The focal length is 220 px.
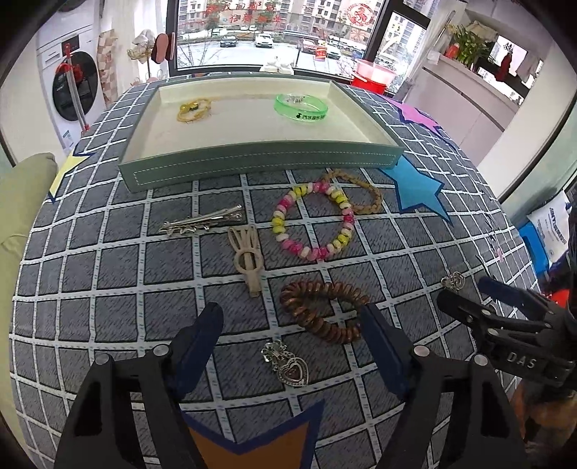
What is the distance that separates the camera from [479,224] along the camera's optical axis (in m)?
0.235

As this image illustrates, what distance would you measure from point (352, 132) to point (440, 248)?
0.189 m

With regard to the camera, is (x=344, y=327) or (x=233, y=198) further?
(x=233, y=198)

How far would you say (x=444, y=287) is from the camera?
16.8cm

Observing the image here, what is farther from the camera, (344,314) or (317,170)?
(317,170)

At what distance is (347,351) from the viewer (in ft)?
0.420

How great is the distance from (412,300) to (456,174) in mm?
288

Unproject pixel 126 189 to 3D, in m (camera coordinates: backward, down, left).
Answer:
(-0.160, -0.053, 0.151)

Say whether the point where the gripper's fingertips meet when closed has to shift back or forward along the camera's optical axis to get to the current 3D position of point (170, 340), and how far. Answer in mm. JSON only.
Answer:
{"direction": "back", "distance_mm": 19}

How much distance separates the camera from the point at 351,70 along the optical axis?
60.73 inches

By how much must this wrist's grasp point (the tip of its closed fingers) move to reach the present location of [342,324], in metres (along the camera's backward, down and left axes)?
(-0.006, 0.016, -0.034)

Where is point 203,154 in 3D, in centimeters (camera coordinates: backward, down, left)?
(-15.5, -7.3, 6.8)

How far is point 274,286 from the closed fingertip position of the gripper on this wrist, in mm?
18

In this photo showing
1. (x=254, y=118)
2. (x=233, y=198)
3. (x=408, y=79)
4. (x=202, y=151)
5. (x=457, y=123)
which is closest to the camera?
(x=202, y=151)

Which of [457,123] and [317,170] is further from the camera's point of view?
[457,123]

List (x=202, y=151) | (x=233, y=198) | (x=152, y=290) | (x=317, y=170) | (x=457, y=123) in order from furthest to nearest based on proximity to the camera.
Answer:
(x=457, y=123) > (x=317, y=170) > (x=233, y=198) > (x=202, y=151) > (x=152, y=290)

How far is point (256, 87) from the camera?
0.278 m

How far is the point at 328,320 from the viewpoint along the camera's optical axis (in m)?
0.137

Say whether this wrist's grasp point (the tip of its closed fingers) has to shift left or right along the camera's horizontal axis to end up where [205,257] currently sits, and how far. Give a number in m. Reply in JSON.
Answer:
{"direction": "left", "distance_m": 0.058}

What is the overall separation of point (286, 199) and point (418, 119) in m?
0.458

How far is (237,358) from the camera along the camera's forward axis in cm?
11.5

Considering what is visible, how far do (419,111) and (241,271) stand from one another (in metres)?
0.618

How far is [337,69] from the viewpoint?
60.84 inches

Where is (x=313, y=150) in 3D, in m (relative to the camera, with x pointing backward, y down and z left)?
(-0.186, -0.087, -0.020)

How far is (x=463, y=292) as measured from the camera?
16.9 centimetres

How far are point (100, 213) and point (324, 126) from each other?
0.276 m

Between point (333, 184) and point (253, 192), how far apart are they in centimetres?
7.7
